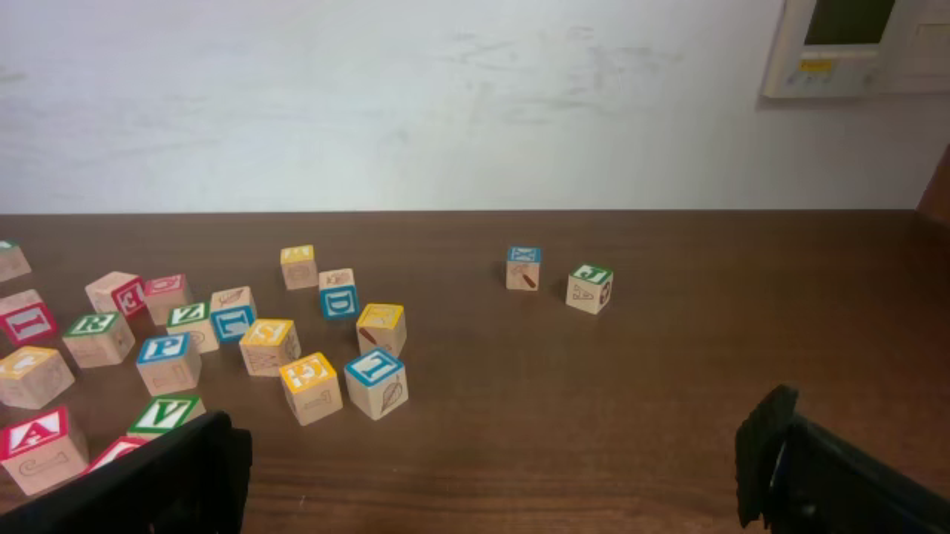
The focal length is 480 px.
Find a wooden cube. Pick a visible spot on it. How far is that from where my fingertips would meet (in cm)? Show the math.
Where the fingertips would meet: pixel (469, 442), depth: about 9.5 cm
Wooden cube: pixel (377, 386), depth: about 31.3 cm
Forward = object depth - fingertip depth = 31.3 - 9.5 = 21.8 cm
Right of the fingertips: about -6.0 cm
Down from the fingertips: about 4.4 cm
Distance = sqrt(forward^2 + right^2 + down^2) = sqrt(21.8^2 + (-6.0)^2 + 4.4^2) = 23.0 cm
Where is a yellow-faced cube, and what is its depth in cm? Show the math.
Position in the image: (269, 341)
Edge pixels: (270, 319), (270, 376)
Span in pixels = 376 - 319 = 57 px
Physical span: about 4.2 cm
Distance from the camera = focal length * physical span / span in pixels = 480 * 4.2 / 57 = 35.4 cm
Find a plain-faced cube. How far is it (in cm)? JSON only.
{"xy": [169, 358], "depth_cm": 33.7}
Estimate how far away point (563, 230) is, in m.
0.58
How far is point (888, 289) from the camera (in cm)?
45.7
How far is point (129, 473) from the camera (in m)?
0.06
